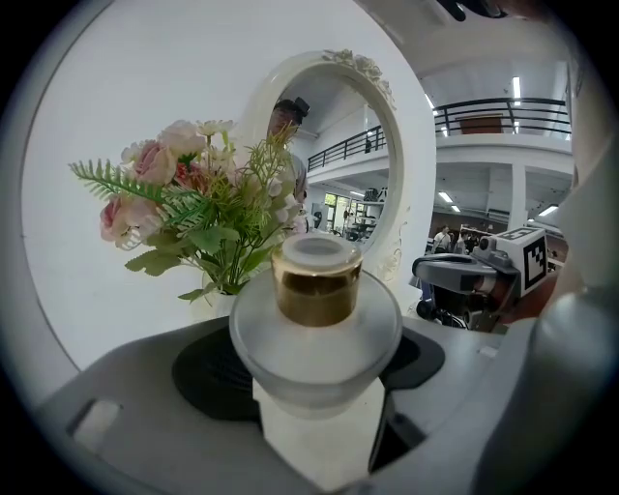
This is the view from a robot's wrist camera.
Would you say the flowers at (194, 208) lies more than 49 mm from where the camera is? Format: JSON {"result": true}
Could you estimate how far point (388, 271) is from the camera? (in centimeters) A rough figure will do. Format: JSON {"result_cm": 53}
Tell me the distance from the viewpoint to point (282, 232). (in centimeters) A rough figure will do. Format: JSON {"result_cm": 22}
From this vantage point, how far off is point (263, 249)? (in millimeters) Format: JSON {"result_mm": 213}
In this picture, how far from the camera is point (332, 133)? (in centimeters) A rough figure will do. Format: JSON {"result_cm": 427}
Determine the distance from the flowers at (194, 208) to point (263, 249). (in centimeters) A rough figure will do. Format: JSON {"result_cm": 13}
